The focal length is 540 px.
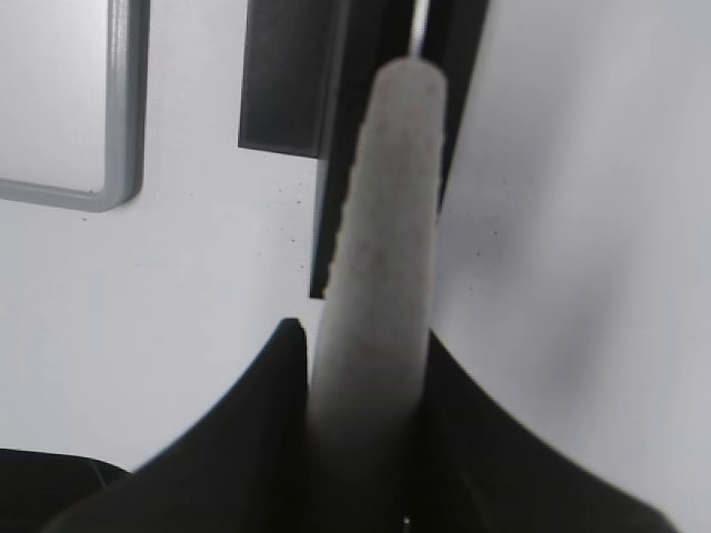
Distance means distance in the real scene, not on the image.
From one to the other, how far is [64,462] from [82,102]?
171 millimetres

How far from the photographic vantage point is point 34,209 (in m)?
0.21

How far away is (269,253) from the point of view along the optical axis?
0.22 m

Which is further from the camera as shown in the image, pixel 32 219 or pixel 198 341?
pixel 198 341

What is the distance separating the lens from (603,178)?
214mm

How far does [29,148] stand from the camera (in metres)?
0.19

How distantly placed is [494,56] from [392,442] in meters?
0.15

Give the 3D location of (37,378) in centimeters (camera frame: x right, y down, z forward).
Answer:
(-13.9, 5.7, 23.9)

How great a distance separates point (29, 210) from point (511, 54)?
0.616 ft

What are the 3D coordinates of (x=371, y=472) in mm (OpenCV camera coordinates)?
(2, 34, 82)

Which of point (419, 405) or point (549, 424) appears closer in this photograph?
point (419, 405)

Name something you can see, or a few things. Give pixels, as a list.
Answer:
- knife (380, 234)

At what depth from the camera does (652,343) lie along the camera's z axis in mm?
247

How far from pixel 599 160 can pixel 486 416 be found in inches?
6.36

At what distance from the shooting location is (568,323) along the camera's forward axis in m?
0.24

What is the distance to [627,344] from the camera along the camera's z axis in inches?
9.71

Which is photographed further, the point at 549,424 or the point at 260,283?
the point at 549,424

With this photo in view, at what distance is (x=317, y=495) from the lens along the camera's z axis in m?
0.08
